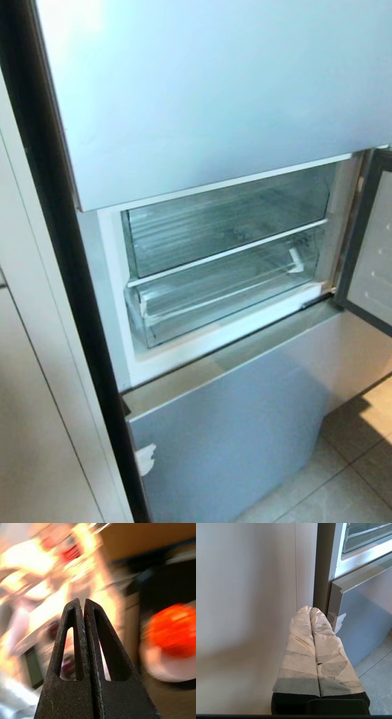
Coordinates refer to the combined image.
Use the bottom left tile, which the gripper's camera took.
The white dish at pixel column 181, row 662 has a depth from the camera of 16 in.
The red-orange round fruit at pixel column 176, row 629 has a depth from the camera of 15 in.
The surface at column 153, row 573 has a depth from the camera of 21 in.
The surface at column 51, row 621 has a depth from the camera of 19 in.
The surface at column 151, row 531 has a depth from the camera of 21 in.
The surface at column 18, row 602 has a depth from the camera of 23 in.
